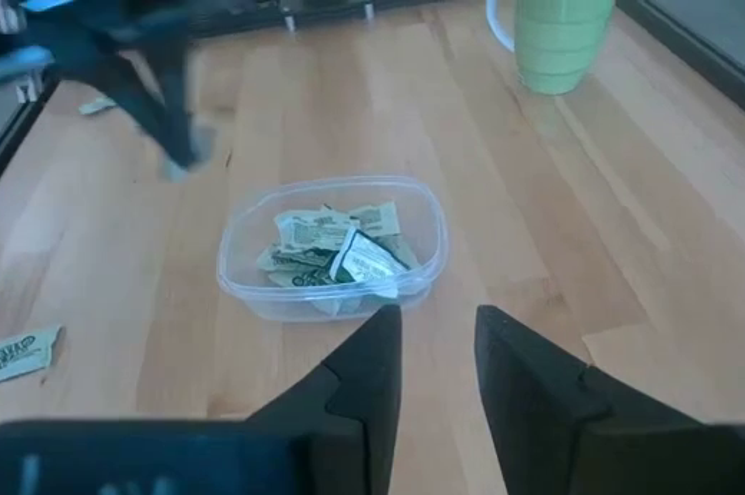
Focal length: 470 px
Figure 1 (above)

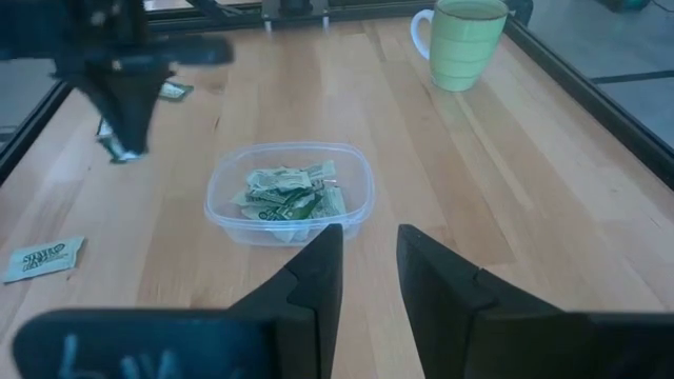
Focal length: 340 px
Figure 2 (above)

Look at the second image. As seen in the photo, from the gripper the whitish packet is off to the left.
